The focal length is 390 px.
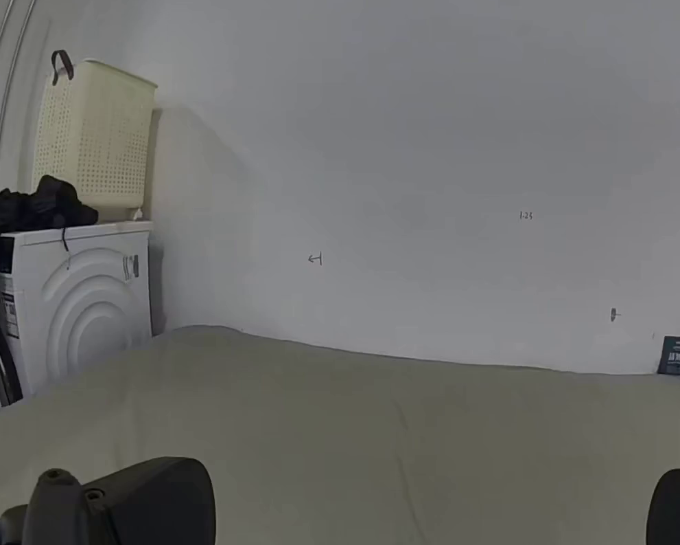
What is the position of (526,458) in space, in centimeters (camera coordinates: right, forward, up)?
(32.1, 58.7, -33.8)

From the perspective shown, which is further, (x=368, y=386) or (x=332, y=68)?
(x=332, y=68)

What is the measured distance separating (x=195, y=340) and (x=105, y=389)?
0.407m

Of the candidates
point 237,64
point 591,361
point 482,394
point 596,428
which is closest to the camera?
point 596,428

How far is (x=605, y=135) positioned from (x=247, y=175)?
1178mm

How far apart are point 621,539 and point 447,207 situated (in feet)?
3.173

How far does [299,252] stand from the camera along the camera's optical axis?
1.273m

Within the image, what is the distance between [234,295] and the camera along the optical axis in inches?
53.53

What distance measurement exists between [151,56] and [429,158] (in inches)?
49.01

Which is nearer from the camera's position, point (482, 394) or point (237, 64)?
point (482, 394)

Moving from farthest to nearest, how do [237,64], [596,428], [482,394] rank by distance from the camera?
[237,64] > [482,394] > [596,428]

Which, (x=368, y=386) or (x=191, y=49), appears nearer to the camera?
(x=368, y=386)

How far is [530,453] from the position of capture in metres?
0.599

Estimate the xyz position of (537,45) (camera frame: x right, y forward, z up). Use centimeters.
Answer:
(58.1, 98.5, 73.9)

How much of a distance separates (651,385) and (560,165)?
0.740m

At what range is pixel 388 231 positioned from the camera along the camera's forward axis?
1.184m

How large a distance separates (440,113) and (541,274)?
23.22 inches

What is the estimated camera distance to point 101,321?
1.076 m

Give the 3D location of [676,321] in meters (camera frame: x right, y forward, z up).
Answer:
(1.107, 0.950, -0.161)

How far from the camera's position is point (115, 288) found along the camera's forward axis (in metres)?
1.140

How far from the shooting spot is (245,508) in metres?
0.477

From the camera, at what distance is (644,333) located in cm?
98.9

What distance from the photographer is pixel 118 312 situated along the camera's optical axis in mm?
1153
